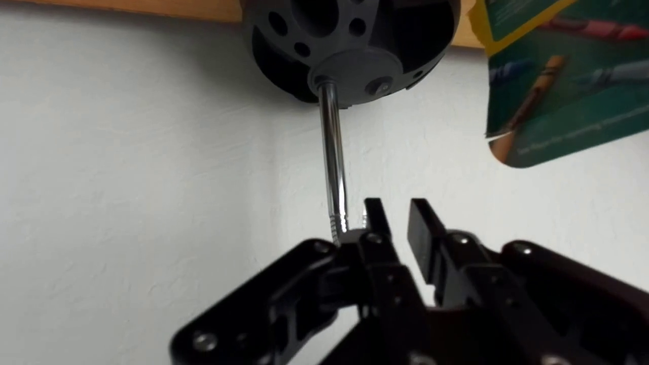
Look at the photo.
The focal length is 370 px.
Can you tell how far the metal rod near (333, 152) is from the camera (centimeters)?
24.8 centimeters.

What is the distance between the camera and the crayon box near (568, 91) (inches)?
5.8 inches.

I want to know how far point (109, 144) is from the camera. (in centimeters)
31.1 centimeters.

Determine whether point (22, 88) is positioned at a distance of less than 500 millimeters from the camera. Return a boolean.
True

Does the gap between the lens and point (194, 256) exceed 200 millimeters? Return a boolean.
True

